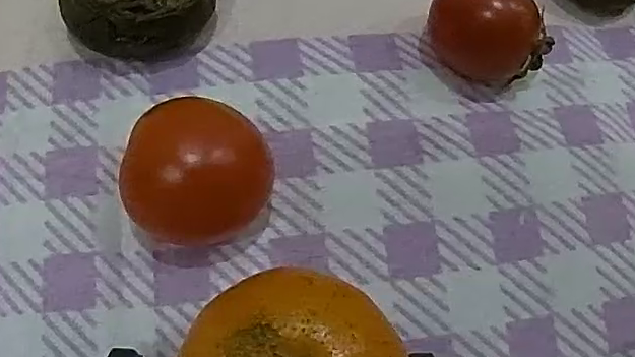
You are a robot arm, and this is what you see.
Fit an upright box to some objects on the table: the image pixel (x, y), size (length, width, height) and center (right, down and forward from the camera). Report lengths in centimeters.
red tomato: [194, 171], [2.8, 2.5, 2.5], [-2.4, 0.2, 12.6] cm

